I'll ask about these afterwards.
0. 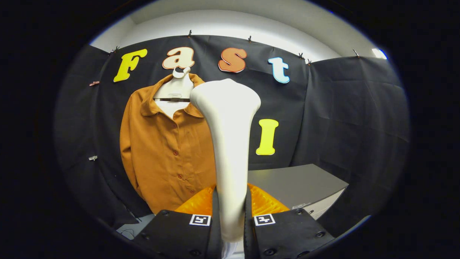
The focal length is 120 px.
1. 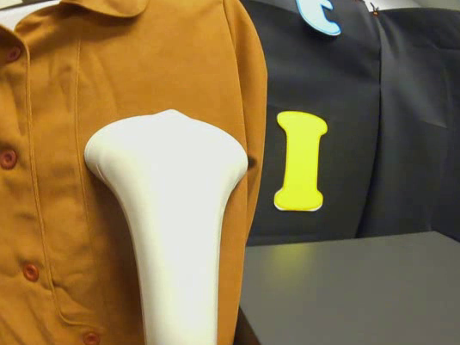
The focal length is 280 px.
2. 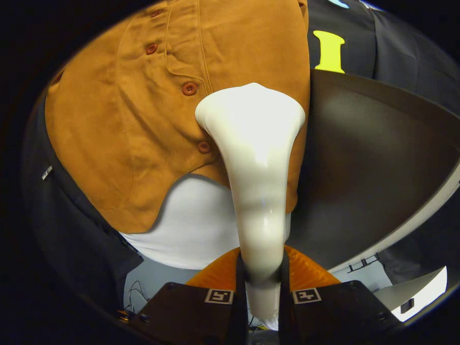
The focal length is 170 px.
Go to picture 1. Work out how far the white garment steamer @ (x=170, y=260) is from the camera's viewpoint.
I'd estimate 10.5 cm.
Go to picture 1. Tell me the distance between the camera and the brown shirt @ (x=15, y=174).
The camera is 15.3 cm from the brown shirt @ (x=15, y=174).
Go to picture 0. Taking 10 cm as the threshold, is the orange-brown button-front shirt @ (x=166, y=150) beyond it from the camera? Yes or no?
Yes
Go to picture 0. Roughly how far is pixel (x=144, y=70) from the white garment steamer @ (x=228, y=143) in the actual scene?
Estimated: 92.6 cm.
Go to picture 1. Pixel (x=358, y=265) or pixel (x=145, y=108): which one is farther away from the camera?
Pixel (x=358, y=265).
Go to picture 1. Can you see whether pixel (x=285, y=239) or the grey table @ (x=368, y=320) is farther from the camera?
It's pixel (x=285, y=239).
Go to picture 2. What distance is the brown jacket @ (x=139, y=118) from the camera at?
It's about 15.7 cm away.
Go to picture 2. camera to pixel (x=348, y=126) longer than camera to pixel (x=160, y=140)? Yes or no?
No
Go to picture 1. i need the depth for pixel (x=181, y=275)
The depth is 10.4 cm.
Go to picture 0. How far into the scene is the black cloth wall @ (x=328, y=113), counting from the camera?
Depth: 72.1 cm.
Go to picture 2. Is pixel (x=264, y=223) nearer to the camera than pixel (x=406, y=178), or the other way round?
Pixel (x=406, y=178), I think.
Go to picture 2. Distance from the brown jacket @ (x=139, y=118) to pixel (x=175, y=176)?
They're about 9.1 cm apart.
